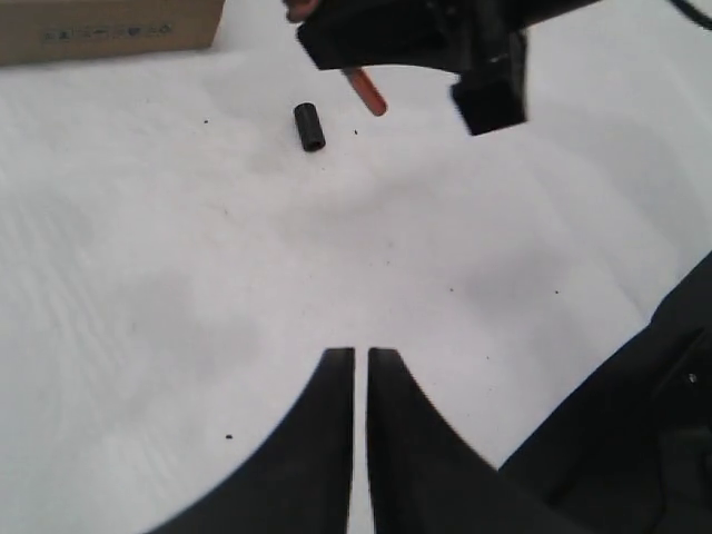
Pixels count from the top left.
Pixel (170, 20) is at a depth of 379 mm.
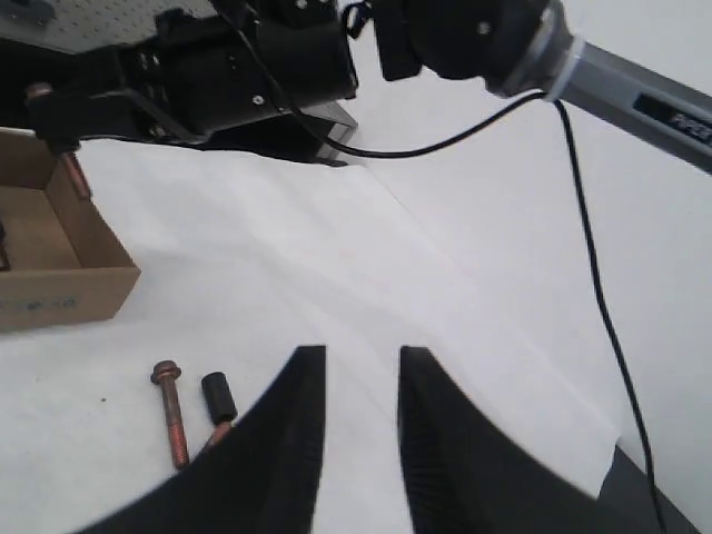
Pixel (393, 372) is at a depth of 527 mm.
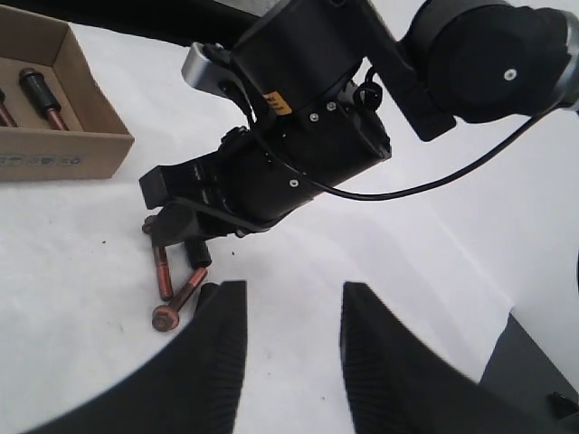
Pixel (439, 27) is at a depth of 215 mm.
